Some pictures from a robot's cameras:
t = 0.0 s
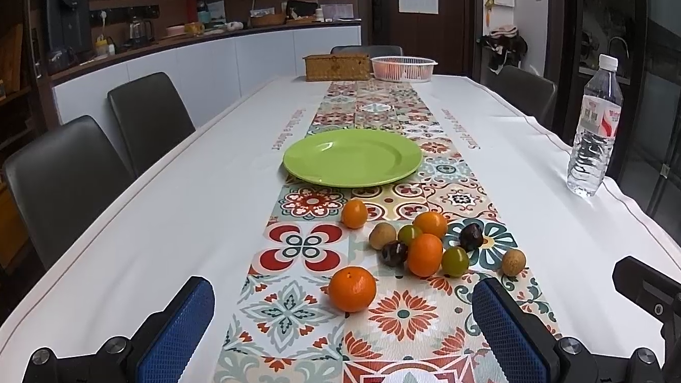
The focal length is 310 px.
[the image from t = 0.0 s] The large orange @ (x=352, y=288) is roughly 4 cm across.
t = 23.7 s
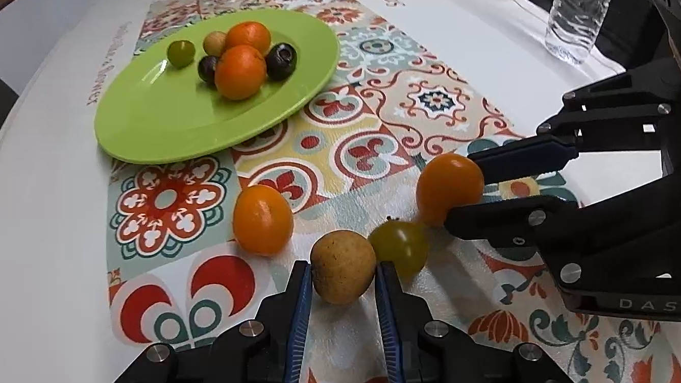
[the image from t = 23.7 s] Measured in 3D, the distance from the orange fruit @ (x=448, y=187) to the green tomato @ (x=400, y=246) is 3 cm.
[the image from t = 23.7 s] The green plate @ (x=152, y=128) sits 20 cm from the camera.
